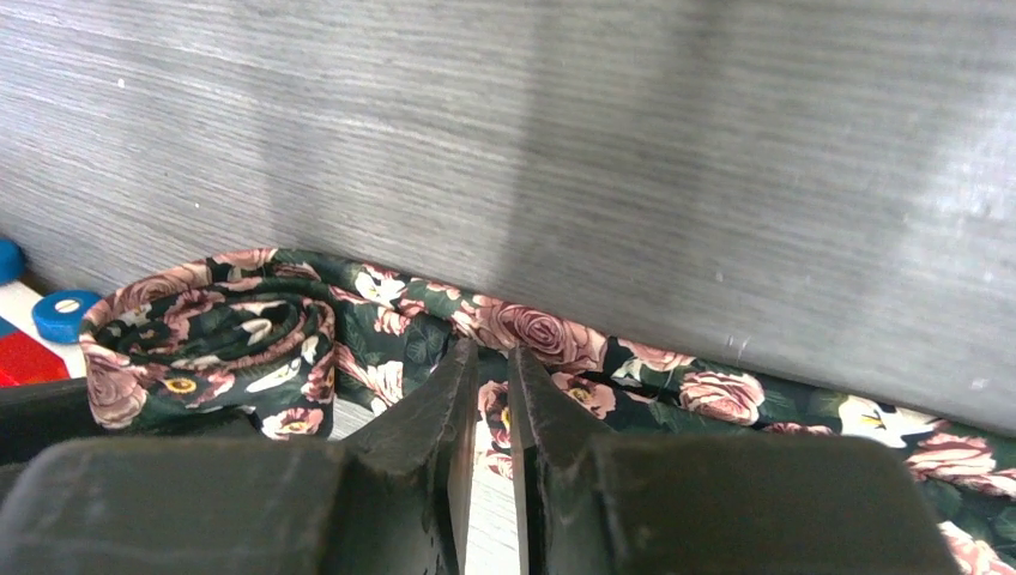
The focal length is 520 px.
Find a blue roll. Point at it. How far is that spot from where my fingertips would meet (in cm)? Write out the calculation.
Where the fingertips would meet: pixel (491, 357), depth ≈ 14.9 cm
Blue roll: pixel (58, 312), depth ≈ 24.2 cm
Forward = object depth - fingertip depth = 24.2 - 14.9 = 9.3 cm
Right of the fingertips ≈ -20.7 cm
Down from the fingertips ≈ -0.9 cm
Straight-line distance = √(forward² + right² + down²) = √(9.3² + (-20.7)² + (-0.9)²) = 22.7 cm
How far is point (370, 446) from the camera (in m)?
0.077
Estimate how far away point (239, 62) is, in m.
0.148
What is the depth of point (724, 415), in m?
0.124
